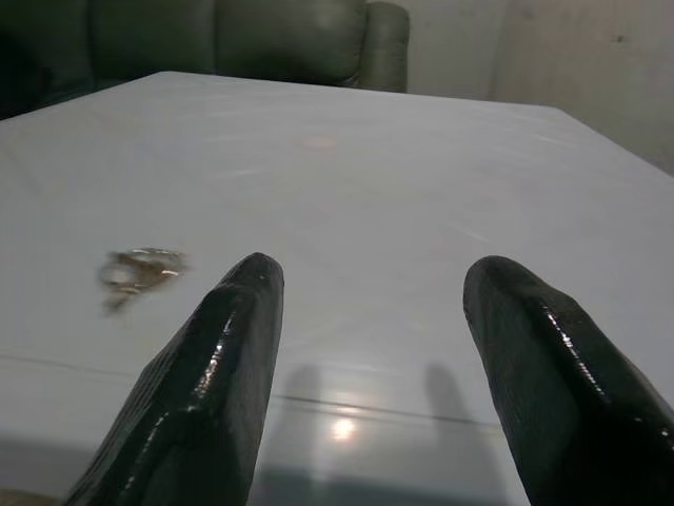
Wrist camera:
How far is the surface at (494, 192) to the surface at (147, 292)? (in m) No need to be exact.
Looks like 0.31 meters.
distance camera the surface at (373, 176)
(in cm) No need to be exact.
Around 42 centimeters.
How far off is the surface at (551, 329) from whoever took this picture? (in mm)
I'd say 69 millimeters.
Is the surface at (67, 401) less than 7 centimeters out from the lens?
No
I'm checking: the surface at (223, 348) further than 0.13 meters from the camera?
No
